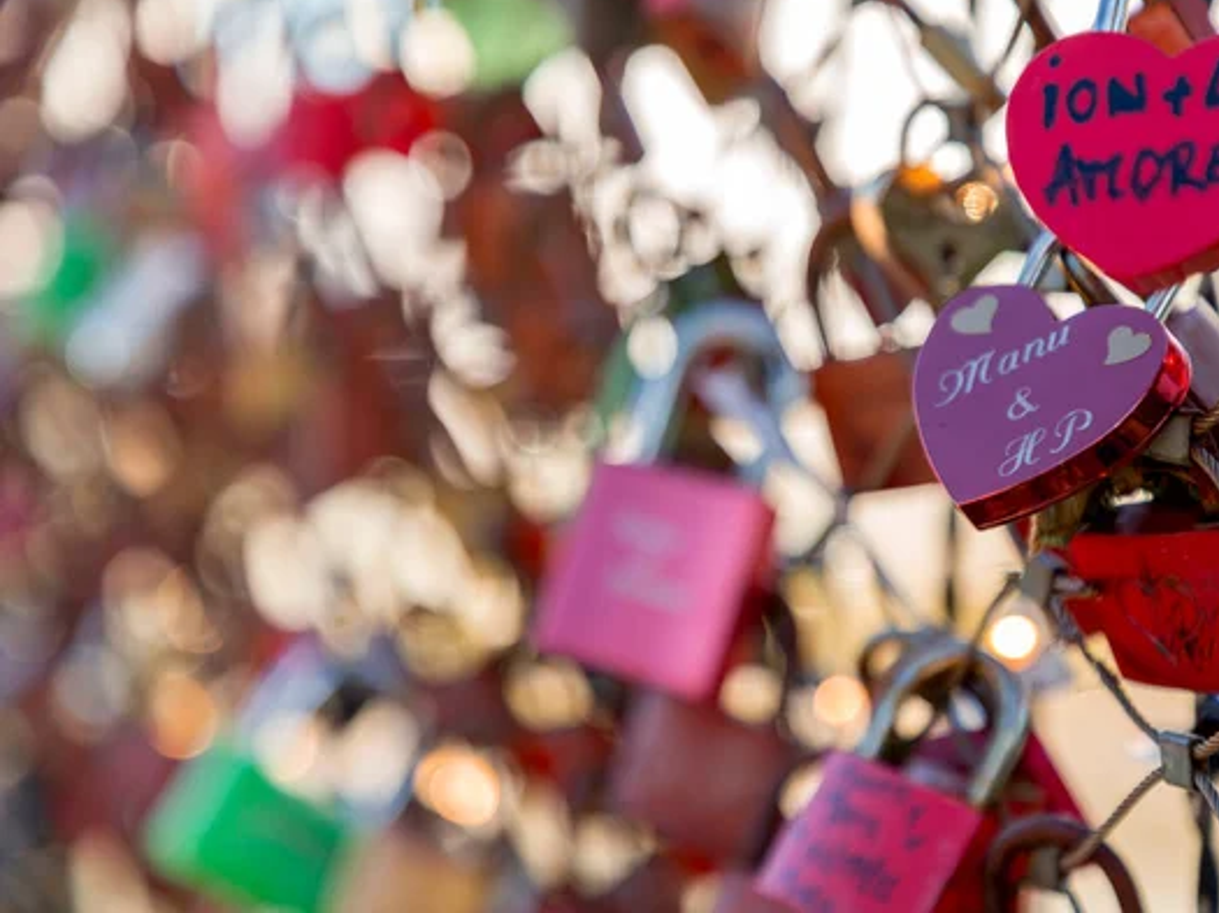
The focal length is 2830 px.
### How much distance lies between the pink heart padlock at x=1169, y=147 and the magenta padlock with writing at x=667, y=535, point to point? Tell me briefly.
roughly 206 millimetres

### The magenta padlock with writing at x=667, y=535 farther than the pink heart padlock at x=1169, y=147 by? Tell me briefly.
I'd say 183 millimetres.

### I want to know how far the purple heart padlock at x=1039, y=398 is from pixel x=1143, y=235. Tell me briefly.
Around 27 millimetres, point to point.

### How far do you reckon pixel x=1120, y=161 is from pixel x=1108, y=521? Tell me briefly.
That's roughly 65 millimetres.

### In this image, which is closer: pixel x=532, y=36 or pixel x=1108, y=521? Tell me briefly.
It looks like pixel x=1108, y=521 is nearer.

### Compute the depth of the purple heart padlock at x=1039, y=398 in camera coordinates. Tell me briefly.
399 millimetres from the camera.

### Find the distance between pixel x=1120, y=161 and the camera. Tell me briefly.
It's 397 millimetres away.

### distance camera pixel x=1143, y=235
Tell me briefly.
The camera is 395 millimetres from pixel x=1143, y=235.

